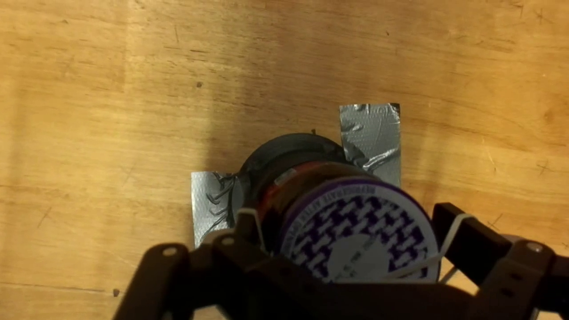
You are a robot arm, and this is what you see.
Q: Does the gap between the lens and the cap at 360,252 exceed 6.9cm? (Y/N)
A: Y
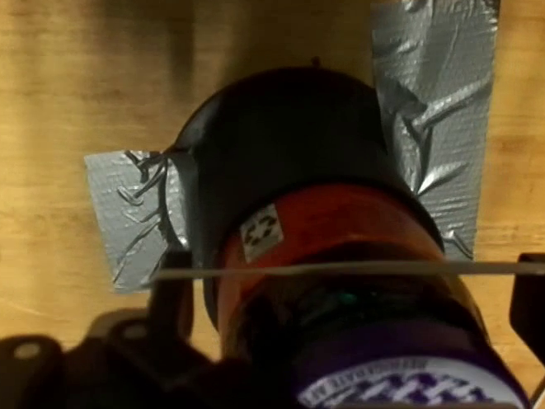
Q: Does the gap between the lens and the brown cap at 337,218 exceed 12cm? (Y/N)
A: Y
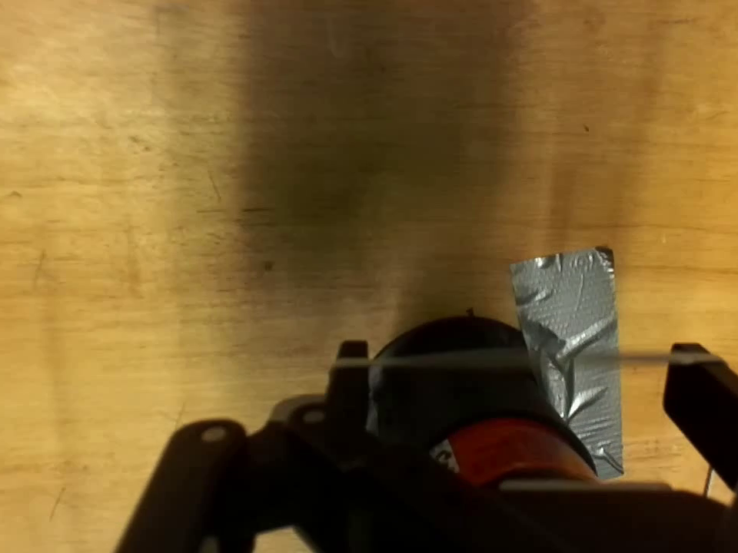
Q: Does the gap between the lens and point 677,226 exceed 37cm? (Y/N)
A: N
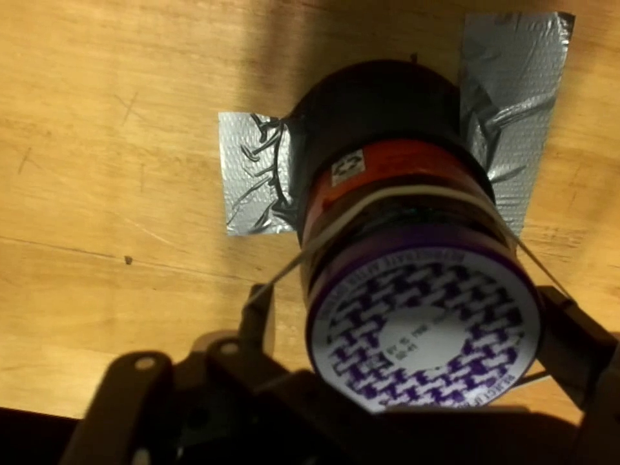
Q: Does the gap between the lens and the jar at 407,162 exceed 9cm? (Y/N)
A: Y
